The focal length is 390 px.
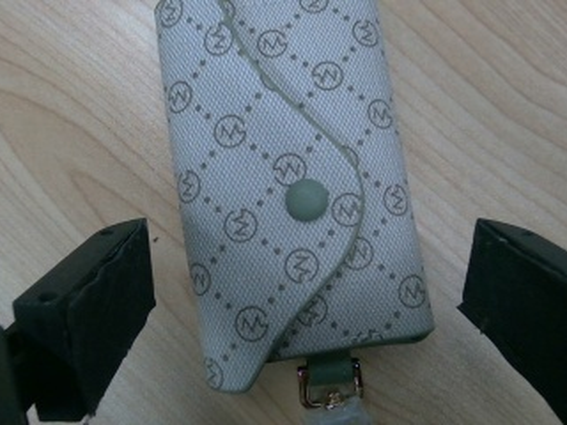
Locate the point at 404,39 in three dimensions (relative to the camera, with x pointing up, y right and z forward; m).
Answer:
(0.057, 0.040, 0.127)

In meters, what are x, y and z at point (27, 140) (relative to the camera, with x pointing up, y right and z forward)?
(0.023, -0.082, 0.121)

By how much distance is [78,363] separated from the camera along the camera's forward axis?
0.198ft

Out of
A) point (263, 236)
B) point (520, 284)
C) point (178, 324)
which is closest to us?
point (520, 284)

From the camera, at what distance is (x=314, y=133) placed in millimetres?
96

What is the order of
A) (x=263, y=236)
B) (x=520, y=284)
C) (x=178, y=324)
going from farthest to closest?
(x=178, y=324)
(x=263, y=236)
(x=520, y=284)

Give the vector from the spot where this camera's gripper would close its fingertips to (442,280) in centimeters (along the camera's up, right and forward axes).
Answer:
(-1.5, 4.3, 0.9)

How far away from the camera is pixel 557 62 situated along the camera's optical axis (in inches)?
5.02

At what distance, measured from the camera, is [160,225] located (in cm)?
12.0

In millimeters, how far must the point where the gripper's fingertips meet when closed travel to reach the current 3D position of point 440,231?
44

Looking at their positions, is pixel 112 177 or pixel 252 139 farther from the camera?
pixel 112 177

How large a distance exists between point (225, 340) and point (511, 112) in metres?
0.114

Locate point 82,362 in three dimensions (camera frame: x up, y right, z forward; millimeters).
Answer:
(-24, -32, 61)

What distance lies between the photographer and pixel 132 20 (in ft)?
0.408

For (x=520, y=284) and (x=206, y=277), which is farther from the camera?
(x=206, y=277)

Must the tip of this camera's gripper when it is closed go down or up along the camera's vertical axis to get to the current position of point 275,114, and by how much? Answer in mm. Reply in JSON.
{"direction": "up", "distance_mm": 31}

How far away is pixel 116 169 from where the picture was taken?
4.76 inches

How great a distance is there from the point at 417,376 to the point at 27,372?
0.342 ft

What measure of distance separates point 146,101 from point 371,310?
3.67 inches

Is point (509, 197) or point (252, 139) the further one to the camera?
point (509, 197)

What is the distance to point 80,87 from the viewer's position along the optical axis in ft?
0.402

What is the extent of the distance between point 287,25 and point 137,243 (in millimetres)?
72

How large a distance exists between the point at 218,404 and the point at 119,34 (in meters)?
0.122

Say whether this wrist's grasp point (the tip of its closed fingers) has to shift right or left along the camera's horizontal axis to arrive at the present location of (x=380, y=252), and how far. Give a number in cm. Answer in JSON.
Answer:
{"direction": "right", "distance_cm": 1.8}

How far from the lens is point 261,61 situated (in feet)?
0.343

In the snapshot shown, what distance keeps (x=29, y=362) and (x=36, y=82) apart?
0.326 ft

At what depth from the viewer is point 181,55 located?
0.334ft
